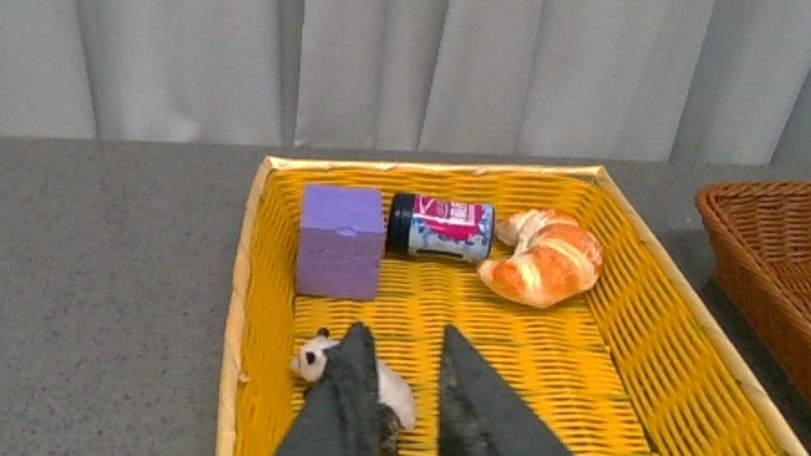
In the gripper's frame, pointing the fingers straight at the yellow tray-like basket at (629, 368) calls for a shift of 18.8 centimeters right and 25.7 centimeters down.
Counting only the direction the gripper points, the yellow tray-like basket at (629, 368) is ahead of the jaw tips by 28.0 centimeters.
